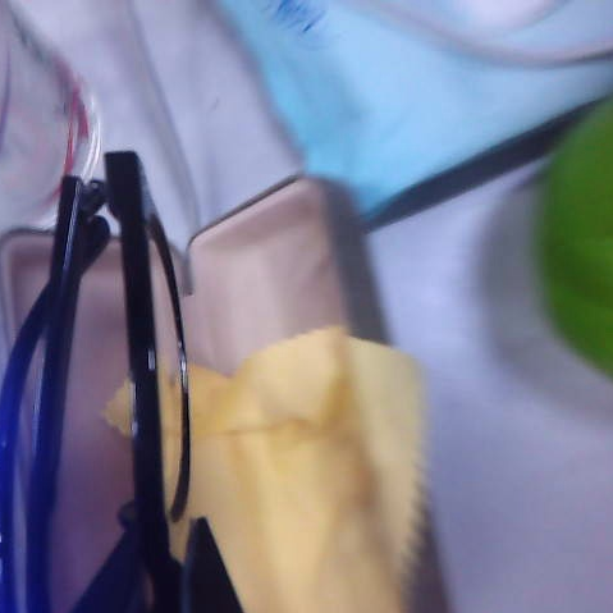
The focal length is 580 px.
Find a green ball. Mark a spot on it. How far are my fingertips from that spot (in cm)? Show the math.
Where the fingertips would meet: pixel (169, 531), depth: about 9.6 cm
Green ball: pixel (581, 229), depth: about 12.3 cm
Ahead = object depth - fingertip depth = 12.3 - 9.6 = 2.7 cm
Right of the fingertips: about 8.4 cm
Down from the fingertips: about -5.3 cm
Distance = sqrt(ahead^2 + right^2 + down^2) = sqrt(2.7^2 + 8.4^2 + (-5.3)^2) = 10.3 cm
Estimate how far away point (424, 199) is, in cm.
18.6
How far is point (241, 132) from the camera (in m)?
0.203
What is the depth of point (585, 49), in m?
0.144
